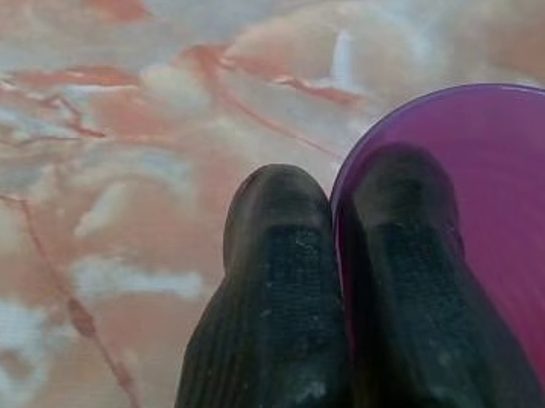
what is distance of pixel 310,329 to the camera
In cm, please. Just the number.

6.3

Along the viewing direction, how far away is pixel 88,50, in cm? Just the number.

22.6

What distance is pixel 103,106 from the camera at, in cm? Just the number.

21.3

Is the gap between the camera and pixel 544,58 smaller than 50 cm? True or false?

True

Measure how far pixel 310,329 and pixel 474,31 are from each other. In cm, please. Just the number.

22.2

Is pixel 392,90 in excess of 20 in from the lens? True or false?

False

